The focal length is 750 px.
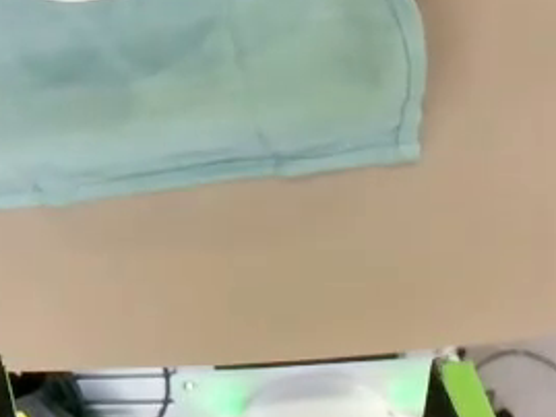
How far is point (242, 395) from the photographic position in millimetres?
626

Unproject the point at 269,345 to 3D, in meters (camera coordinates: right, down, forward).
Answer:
(-0.004, 0.080, 0.433)

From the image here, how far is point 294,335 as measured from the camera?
1.410 ft

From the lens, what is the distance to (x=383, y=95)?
343mm

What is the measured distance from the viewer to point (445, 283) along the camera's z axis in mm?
413

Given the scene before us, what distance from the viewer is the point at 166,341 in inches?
17.02

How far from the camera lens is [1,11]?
33.7cm

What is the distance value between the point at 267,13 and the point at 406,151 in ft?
0.326

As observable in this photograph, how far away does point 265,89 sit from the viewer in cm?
34.4

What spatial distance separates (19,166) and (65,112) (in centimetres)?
4.3

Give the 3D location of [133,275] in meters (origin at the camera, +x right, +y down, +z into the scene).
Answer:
(-0.080, 0.038, 0.411)

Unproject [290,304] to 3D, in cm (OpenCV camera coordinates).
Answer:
(0.7, 5.4, 41.9)

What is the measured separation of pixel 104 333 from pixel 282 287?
0.359 feet

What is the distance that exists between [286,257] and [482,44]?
15.2 centimetres

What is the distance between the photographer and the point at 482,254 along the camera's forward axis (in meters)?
0.405

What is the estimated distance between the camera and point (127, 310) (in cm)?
42.2

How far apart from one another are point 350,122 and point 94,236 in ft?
0.501

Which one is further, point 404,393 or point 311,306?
point 404,393

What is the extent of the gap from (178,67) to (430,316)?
20.2 centimetres

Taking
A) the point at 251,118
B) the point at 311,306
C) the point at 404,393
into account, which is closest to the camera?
the point at 251,118

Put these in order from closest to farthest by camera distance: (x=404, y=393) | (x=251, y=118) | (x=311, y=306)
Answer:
(x=251, y=118), (x=311, y=306), (x=404, y=393)

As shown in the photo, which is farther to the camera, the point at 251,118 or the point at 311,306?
the point at 311,306
